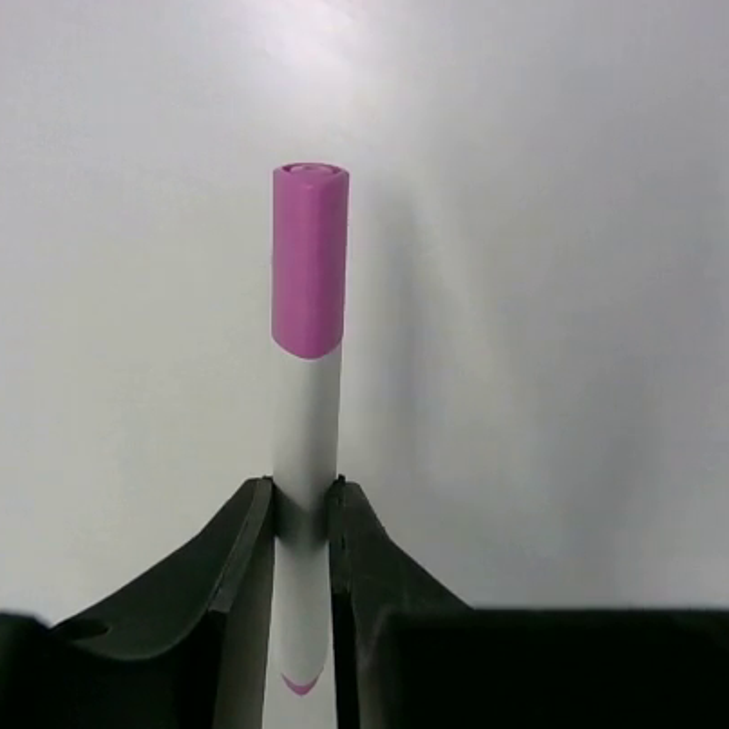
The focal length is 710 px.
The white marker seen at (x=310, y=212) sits 4 inches from the camera.
